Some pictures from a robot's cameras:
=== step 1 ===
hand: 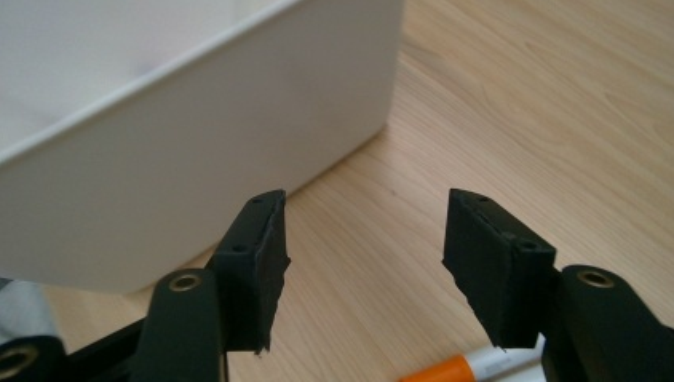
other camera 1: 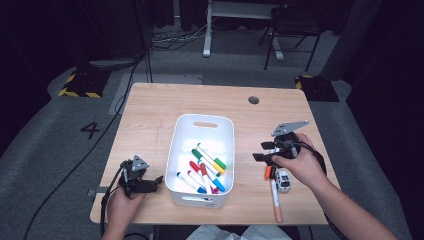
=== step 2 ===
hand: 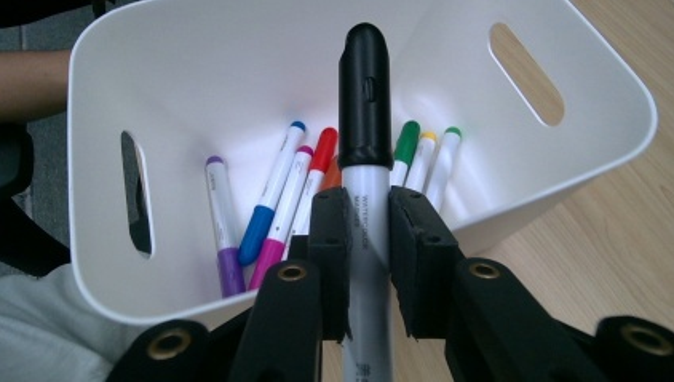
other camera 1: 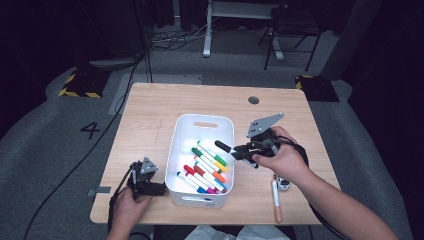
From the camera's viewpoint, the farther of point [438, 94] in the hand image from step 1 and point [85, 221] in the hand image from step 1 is point [438, 94] in the hand image from step 1.
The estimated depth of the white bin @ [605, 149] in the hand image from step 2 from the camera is 18 cm.
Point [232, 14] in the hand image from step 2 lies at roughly 22 cm from the camera.
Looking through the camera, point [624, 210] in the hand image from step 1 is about 23 cm away.
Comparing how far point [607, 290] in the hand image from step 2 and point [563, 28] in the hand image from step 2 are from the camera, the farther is point [607, 290] in the hand image from step 2.
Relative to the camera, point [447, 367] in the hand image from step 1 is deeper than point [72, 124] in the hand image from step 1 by 8 cm.
